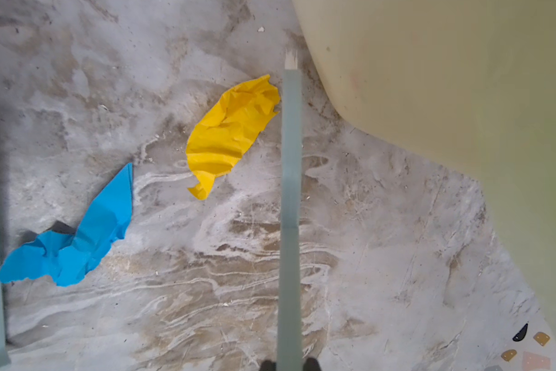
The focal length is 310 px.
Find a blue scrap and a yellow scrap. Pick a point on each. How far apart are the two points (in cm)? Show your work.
Blue scrap: at (80, 237), depth ≈ 18.1 cm
Yellow scrap: at (228, 137), depth ≈ 19.5 cm
Difference across the image ≈ 10.2 cm
Depth difference = 19.5 − 18.1 = 1.4 cm
Straight-line distance = √(difference across the image² + depth difference²) = √(10.2² + 1.4²) = 10.3 cm
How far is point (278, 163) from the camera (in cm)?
22.5
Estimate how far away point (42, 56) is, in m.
0.151
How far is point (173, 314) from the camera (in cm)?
23.1
